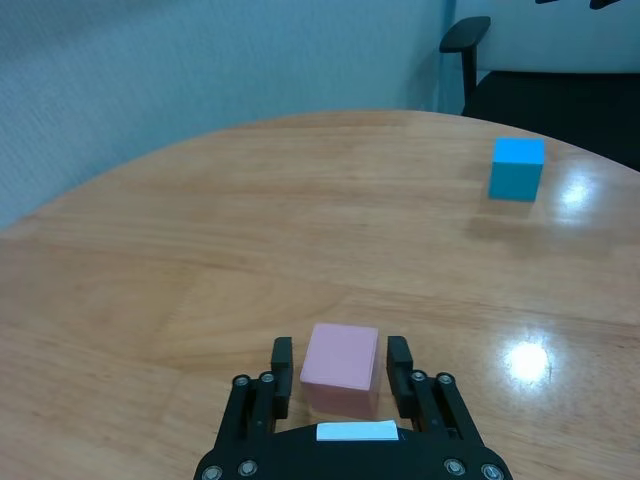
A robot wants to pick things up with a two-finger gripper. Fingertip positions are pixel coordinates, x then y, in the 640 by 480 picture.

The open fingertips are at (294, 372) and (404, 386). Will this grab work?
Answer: Yes

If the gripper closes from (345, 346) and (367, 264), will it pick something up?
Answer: No

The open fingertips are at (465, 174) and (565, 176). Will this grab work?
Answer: Yes

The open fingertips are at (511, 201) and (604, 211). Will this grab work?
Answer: No

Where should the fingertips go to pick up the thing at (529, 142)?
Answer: [[473, 176], [555, 181]]

